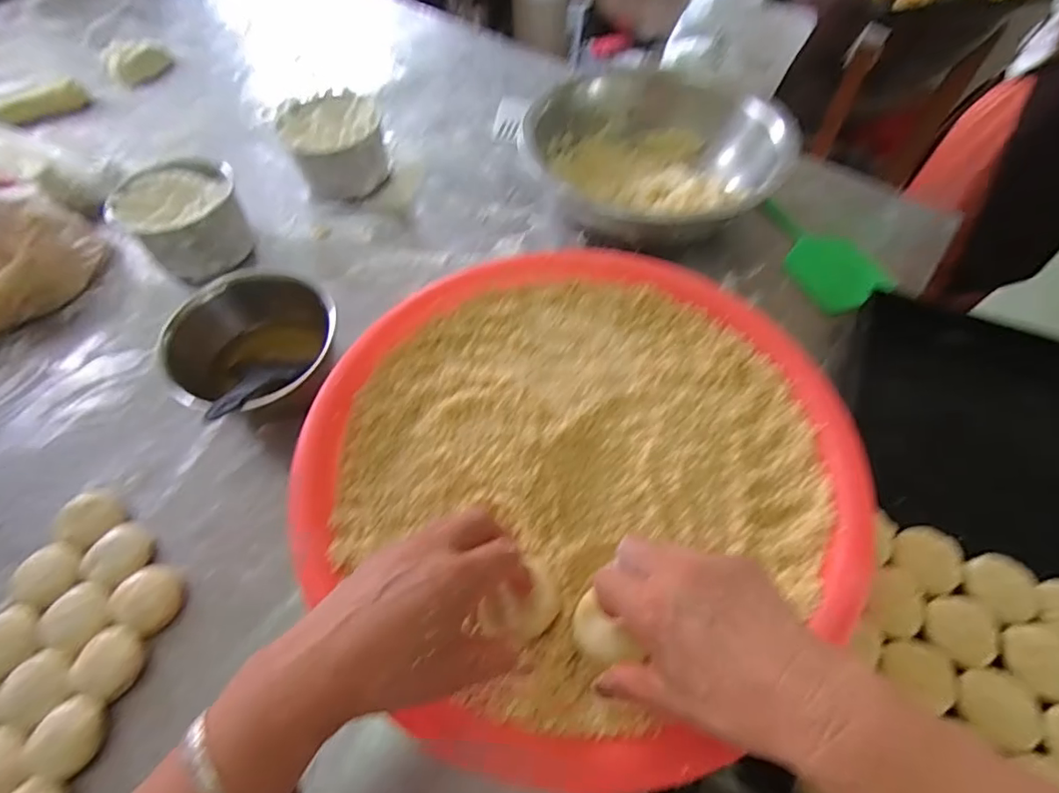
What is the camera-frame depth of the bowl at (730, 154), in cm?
72.9
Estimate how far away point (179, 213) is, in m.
0.637
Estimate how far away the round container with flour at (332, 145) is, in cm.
77.6
